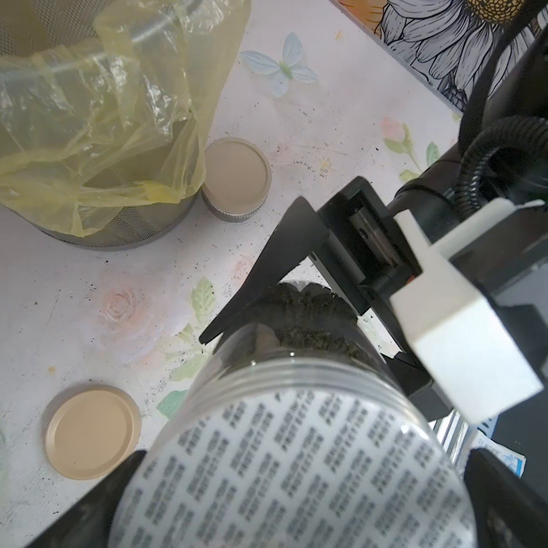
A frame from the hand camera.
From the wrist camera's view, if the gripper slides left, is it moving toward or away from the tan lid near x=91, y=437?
toward

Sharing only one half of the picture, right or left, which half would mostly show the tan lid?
left

